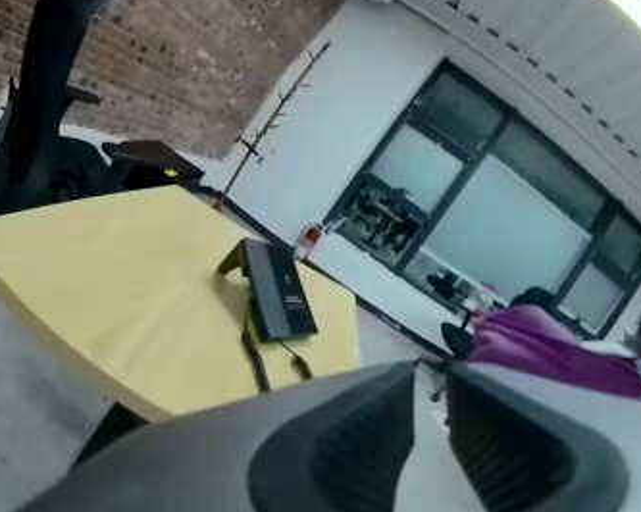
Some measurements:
depth to pixel 358,278: 2.85 m.
direct distance pixel 274,305–pixel 235,79: 2.31 m.
nearer the camera, pixel 235,79 or pixel 245,370: Pixel 245,370.
camera depth of pixel 274,305: 0.49 m.
estimated 3D distance, pixel 283,110 to pixel 384,260: 1.78 m.
viewer distance to pixel 283,110: 2.69 m.
